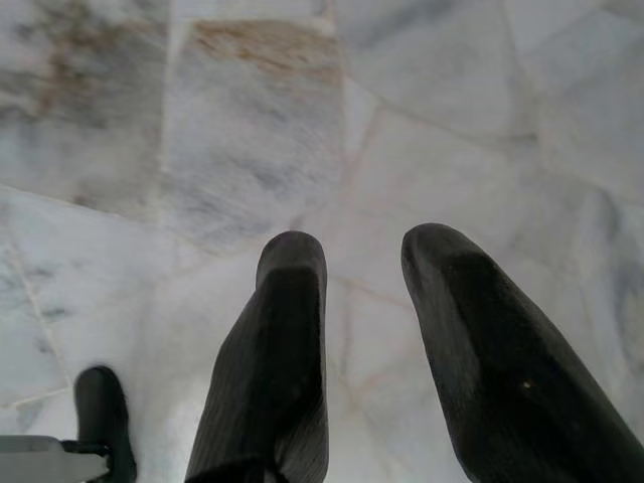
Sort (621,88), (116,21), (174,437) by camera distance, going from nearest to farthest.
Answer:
(174,437)
(116,21)
(621,88)

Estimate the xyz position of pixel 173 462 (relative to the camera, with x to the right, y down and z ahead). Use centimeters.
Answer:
(-22.9, 34.0, 62.0)

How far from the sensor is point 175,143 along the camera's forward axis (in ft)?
2.24

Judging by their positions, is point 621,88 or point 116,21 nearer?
point 116,21

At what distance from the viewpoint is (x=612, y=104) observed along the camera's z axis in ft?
2.77

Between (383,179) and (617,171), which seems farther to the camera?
(617,171)

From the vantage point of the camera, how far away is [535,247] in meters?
0.70

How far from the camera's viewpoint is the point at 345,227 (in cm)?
67.2

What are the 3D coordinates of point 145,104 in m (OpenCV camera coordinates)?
(-0.305, -0.234, 0.692)

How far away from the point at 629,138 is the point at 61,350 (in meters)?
1.13

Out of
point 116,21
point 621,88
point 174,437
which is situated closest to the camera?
point 174,437

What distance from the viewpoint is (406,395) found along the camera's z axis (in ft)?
2.11

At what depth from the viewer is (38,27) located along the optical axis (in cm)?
70.8

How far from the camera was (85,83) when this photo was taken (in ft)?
2.28

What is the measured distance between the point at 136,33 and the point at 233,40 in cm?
17.2

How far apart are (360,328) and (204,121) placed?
0.43 metres

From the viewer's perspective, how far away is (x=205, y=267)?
65.7 cm

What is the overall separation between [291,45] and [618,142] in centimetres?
68.5

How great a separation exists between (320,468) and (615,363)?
30.38 inches

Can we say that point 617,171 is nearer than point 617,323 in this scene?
No

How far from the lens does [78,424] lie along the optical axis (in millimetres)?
608

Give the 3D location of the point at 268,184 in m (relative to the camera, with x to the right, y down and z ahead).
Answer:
(-0.091, -0.093, 0.677)

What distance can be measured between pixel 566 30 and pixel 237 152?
748 mm
